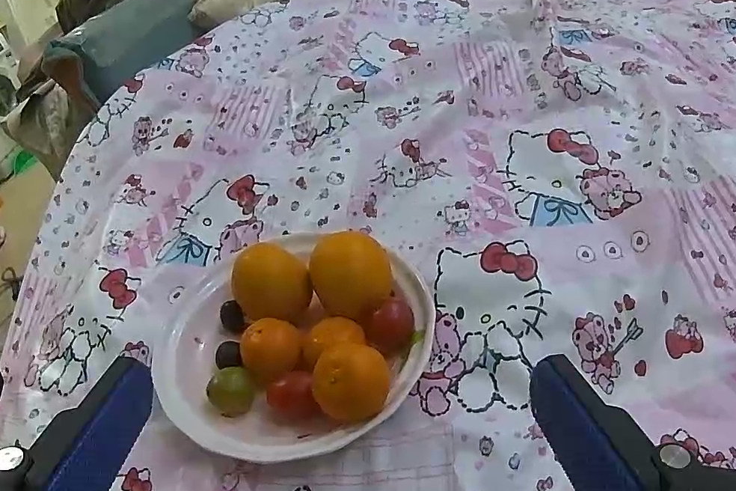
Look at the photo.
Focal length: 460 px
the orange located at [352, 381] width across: 4.3 cm
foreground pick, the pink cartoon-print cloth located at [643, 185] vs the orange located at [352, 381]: the orange
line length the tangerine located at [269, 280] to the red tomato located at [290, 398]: 8.6 cm
